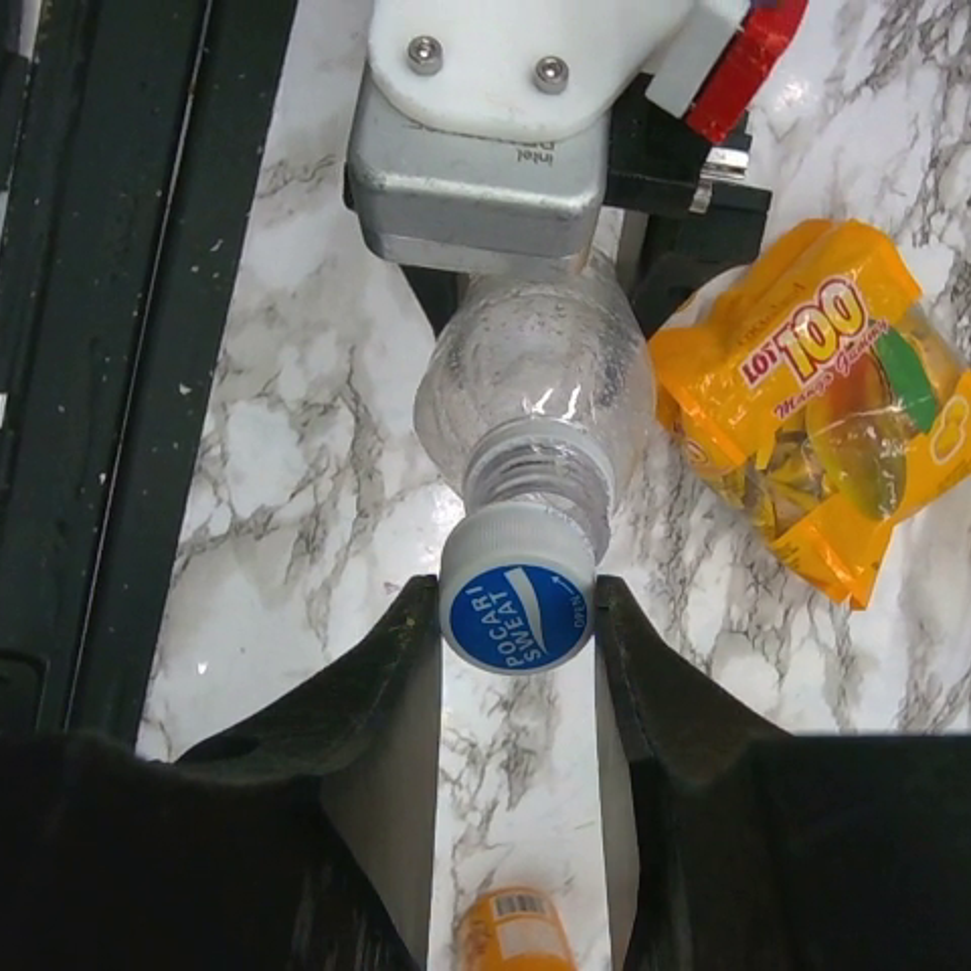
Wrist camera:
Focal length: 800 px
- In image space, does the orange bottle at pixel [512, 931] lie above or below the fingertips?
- Below.
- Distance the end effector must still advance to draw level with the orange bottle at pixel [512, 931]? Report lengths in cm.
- 1.3 centimeters.
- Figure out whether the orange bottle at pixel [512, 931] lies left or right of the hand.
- Left.
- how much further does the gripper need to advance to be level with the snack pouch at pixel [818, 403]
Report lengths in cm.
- 19.9 centimeters.
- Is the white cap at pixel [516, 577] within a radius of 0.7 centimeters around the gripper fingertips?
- No.
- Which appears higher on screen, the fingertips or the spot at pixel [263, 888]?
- The fingertips.
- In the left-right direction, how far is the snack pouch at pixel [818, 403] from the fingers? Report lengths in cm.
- 13.5 centimeters right.
